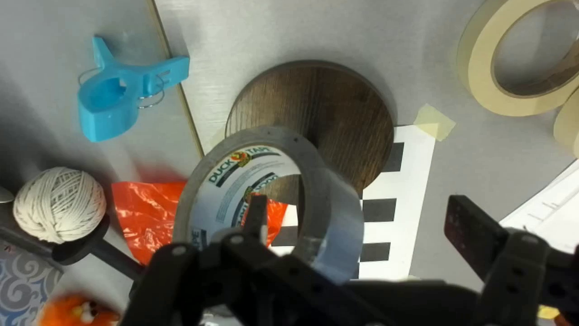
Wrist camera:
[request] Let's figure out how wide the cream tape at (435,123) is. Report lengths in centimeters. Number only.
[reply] 2.4
